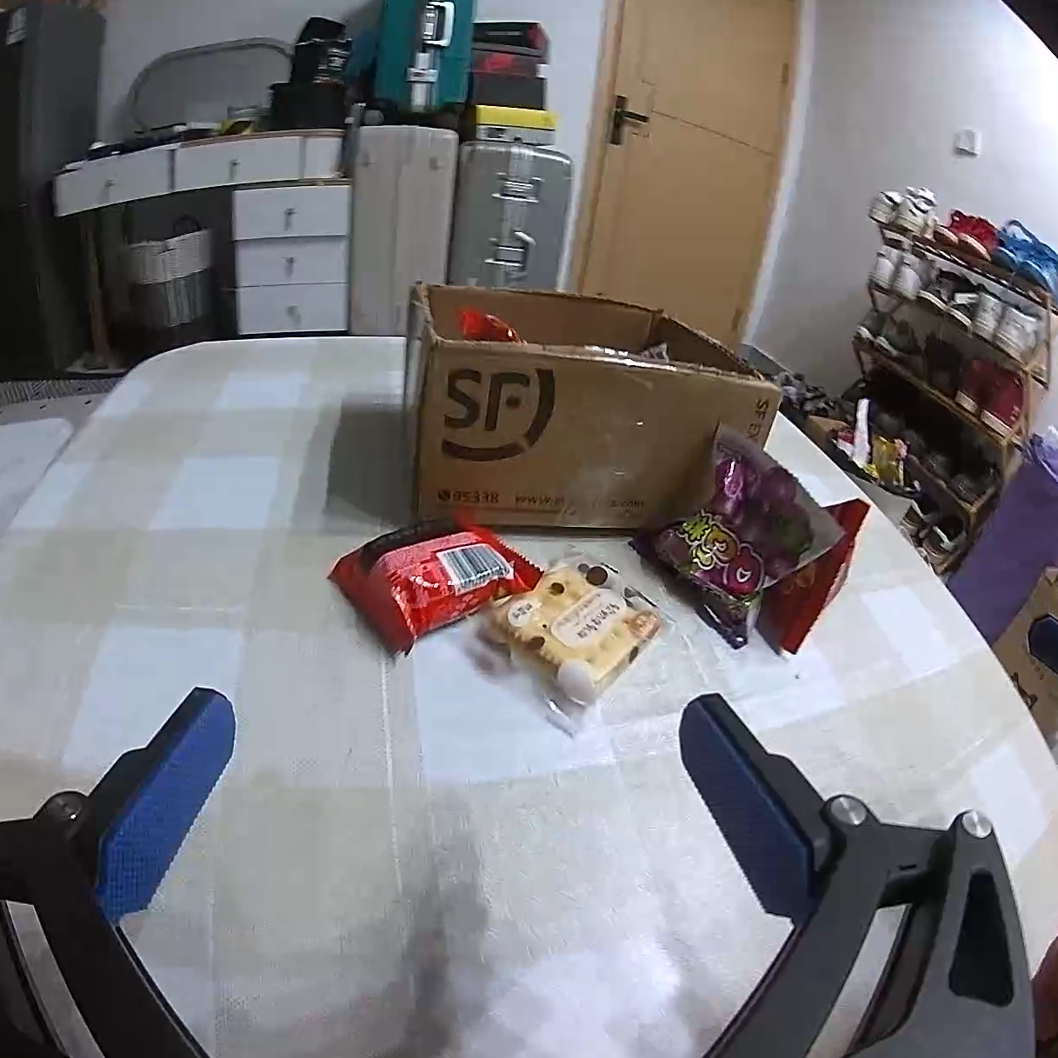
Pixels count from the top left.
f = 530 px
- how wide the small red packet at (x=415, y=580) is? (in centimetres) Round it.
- Around 6 centimetres across.
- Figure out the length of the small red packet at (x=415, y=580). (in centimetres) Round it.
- 9 centimetres.
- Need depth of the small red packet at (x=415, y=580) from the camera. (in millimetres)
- I'd say 273 millimetres.
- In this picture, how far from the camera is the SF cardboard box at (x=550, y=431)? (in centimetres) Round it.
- Roughly 31 centimetres.
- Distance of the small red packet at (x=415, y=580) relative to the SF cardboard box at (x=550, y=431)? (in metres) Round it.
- ~0.12 metres
